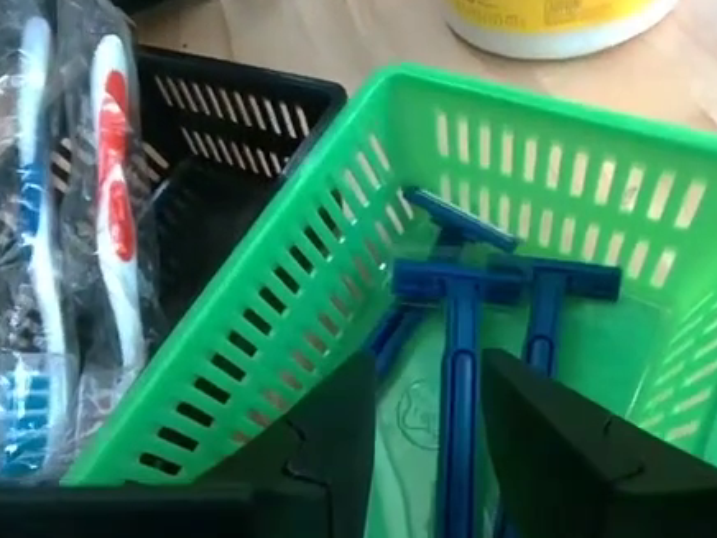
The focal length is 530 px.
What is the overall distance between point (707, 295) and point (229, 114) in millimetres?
168

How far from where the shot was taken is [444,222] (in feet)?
0.58

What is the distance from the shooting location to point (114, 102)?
0.18 metres

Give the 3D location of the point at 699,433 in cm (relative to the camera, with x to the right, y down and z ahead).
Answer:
(6.6, 3.2, 9.8)

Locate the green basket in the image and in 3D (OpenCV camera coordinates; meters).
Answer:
[704,196], at (0.084, -0.018, 0.124)

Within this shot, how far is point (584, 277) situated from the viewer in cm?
15.5

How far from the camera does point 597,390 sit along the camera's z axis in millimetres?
150

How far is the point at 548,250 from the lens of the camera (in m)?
0.17

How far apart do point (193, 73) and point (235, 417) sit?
12.5 centimetres

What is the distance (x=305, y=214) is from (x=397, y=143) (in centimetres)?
4.2

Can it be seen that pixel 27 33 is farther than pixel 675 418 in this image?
Yes

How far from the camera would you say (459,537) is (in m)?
0.12

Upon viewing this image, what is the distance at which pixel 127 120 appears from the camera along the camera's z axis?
0.18 metres

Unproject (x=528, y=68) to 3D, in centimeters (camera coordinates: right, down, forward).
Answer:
(7.3, -8.6, 22.5)

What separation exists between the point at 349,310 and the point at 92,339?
8.1cm

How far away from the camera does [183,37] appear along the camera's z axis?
0.30 metres

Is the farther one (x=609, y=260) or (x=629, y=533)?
(x=609, y=260)

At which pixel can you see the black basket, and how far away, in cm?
(245, 102), 19.3 cm

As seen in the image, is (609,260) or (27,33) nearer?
(609,260)
